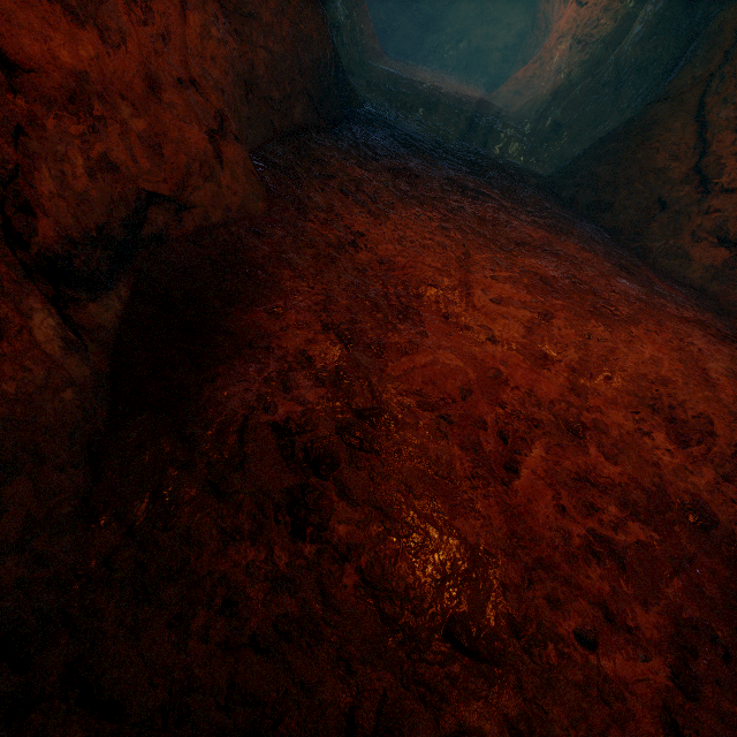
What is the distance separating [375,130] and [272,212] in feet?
10.6

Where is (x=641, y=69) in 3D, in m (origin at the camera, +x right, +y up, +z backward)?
(4.43, 4.84, -5.97)

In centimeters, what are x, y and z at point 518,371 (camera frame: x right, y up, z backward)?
(88, -2, -216)

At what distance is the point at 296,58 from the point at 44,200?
3395 millimetres

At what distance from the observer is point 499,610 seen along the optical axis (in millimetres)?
1252

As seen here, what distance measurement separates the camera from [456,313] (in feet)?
7.91

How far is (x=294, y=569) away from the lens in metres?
1.16

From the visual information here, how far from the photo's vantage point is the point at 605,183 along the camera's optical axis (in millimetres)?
4844

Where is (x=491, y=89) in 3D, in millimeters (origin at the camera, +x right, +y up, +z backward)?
(4407, 10035, -13242)

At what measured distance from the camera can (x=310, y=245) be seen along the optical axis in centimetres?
246

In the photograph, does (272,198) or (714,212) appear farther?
(714,212)

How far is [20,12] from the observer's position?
130cm

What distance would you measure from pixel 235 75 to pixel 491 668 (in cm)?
389

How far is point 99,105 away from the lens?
1587 mm

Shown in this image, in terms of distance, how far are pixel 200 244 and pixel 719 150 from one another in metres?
5.56

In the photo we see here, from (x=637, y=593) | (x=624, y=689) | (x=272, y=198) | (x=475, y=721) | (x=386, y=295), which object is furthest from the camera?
(x=272, y=198)

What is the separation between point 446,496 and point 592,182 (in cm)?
530

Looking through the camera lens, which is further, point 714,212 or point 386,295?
point 714,212

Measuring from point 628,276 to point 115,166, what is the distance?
410 cm

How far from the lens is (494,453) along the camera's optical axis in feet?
5.60

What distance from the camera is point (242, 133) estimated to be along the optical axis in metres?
3.00

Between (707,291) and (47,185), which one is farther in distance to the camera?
(707,291)

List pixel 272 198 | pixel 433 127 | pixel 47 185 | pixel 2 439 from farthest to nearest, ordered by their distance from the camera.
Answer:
1. pixel 433 127
2. pixel 272 198
3. pixel 47 185
4. pixel 2 439
